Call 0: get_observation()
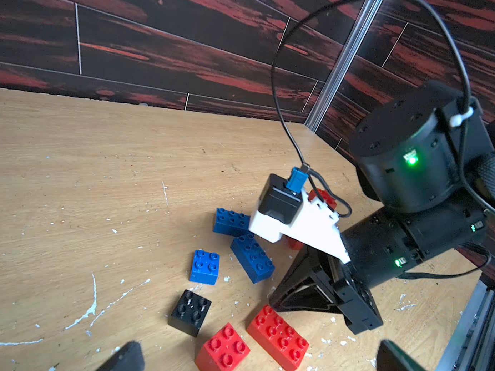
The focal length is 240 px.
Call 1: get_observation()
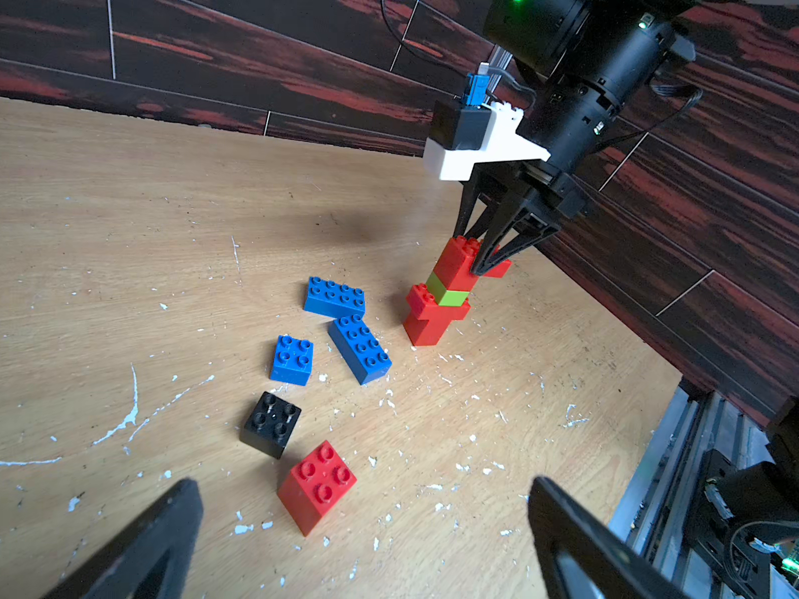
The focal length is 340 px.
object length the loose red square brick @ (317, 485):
5 centimeters
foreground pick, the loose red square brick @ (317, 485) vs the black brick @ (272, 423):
the loose red square brick
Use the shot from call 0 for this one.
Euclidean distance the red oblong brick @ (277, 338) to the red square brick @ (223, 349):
7 centimeters
